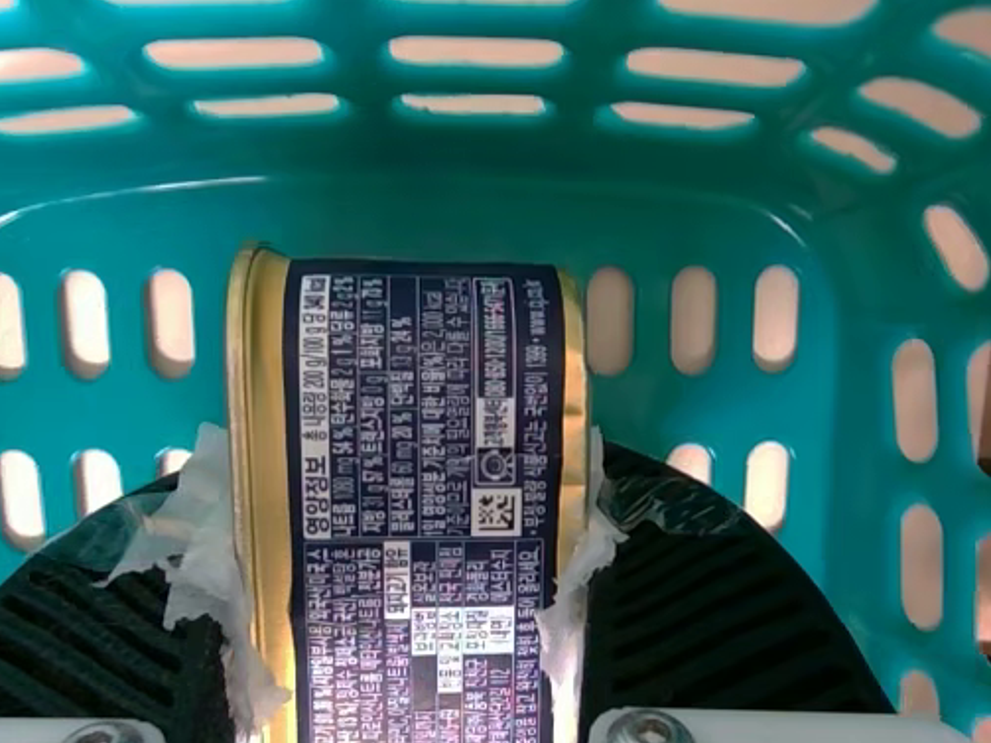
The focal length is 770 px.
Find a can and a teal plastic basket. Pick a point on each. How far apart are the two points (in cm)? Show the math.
Can: pixel (406, 397), depth ≈ 10.6 cm
Teal plastic basket: pixel (828, 174), depth ≈ 14.1 cm
Offset in the image plane ≈ 8.7 cm
Depth offset = 14.1 − 10.6 = 3.5 cm
Straight-line distance = √(offset in the image plane² + depth offset²) = √(8.7² + 3.5²) = 9.4 cm
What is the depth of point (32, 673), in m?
0.083
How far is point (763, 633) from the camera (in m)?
0.088
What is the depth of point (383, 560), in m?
0.108
